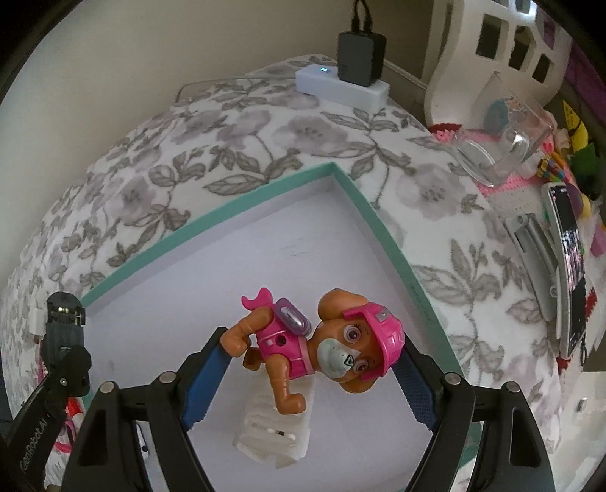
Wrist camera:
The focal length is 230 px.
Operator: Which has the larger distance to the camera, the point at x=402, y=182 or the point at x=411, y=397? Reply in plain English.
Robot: The point at x=402, y=182 is farther.
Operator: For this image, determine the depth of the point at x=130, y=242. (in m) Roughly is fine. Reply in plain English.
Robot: The depth is 0.19 m.
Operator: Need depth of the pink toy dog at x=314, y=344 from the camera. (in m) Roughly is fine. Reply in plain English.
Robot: Close to 0.09 m.
